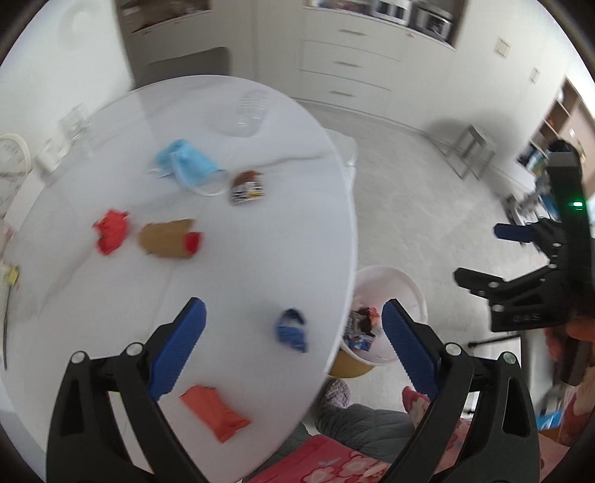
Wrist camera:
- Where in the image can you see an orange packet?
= x=215, y=410
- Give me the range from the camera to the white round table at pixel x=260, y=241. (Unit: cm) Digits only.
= 32
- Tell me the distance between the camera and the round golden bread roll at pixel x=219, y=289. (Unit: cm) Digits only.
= Not in the image
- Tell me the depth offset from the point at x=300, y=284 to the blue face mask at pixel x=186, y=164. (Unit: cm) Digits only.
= 5
